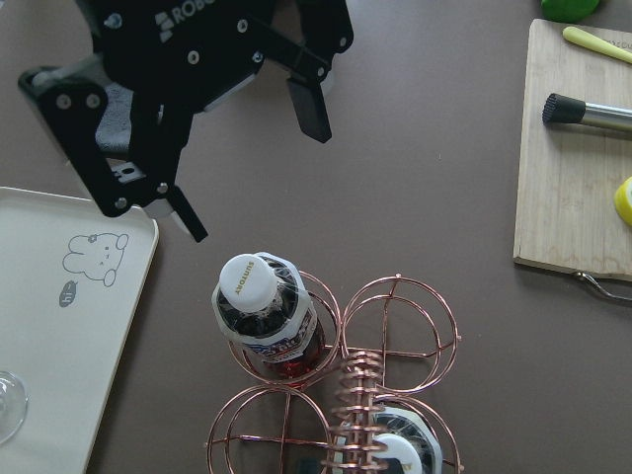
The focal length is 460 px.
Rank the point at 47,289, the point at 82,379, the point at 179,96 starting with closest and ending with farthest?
the point at 179,96 → the point at 82,379 → the point at 47,289

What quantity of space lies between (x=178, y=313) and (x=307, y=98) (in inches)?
12.00

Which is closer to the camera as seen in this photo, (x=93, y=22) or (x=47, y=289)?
(x=93, y=22)

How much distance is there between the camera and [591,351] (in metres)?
0.441

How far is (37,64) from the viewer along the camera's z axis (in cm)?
59.0

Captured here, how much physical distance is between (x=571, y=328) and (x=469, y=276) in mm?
107

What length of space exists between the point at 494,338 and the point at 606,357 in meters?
0.107

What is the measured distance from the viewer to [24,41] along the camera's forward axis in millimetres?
603

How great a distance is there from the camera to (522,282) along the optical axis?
1.533 ft

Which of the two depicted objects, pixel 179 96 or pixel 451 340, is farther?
pixel 451 340

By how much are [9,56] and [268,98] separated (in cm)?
35.0

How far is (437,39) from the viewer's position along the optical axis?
586 millimetres

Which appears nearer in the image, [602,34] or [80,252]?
[80,252]

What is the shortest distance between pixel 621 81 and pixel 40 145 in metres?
0.694

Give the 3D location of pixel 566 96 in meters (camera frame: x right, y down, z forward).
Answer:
(0.293, -0.168, 0.538)

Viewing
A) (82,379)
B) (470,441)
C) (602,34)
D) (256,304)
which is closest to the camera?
(256,304)

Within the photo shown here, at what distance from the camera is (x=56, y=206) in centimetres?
51.1

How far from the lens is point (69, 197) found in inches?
19.99

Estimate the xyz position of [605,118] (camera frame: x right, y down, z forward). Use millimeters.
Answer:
(315, -132, 498)

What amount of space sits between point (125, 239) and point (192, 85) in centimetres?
35.4

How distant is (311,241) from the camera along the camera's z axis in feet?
1.607

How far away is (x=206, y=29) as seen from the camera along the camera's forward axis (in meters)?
0.175

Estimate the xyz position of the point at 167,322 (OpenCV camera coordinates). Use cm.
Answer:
(-15.0, 8.3, 46.2)
